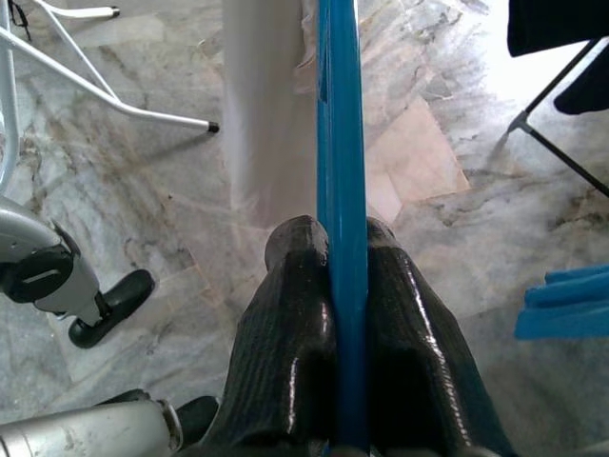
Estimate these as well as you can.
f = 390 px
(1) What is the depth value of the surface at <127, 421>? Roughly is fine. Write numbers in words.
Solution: Thirty-six centimetres.
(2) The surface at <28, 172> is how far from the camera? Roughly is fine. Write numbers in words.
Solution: Eighty-eight centimetres.
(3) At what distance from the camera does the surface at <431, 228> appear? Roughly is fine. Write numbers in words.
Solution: Ninety-two centimetres.
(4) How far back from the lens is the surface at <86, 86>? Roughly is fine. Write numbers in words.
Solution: Seventy-two centimetres.
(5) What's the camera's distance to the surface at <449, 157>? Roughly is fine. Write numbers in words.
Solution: One hundred two centimetres.
